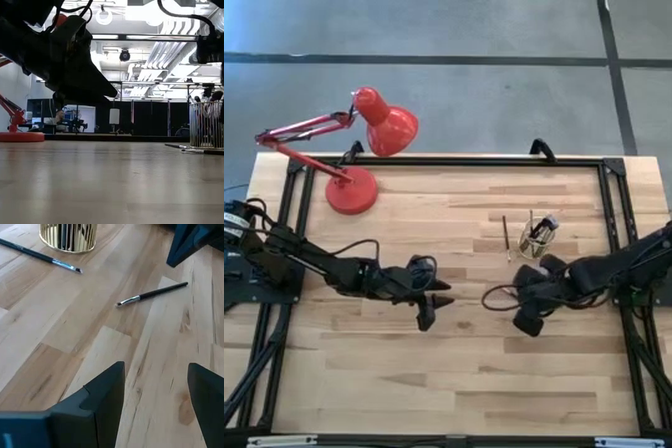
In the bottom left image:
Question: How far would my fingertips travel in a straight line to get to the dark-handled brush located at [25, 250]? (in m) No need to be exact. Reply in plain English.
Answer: The gap is 0.25 meters.

